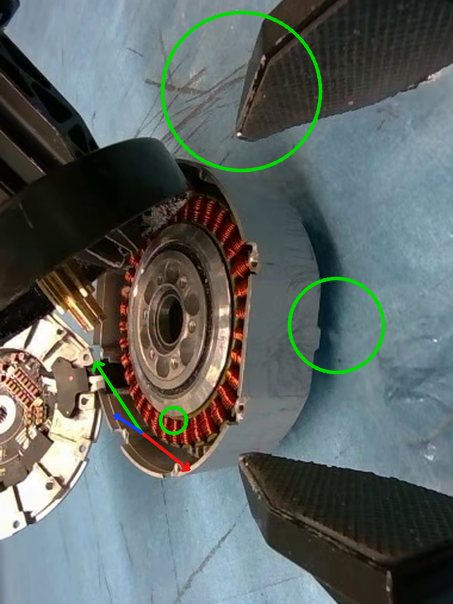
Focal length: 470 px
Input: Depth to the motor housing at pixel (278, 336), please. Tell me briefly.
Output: Close to 5 in.
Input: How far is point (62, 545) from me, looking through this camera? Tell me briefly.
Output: Looks like 11 in.
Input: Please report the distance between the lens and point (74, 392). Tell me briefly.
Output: Around 7 in.
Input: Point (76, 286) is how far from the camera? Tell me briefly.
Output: Close to 5 in.
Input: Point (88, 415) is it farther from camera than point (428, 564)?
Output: yep
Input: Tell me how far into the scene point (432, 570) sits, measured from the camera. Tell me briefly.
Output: Depth: 2 in.
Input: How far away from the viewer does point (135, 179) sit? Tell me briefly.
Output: Point (135, 179) sits about 4 in away.
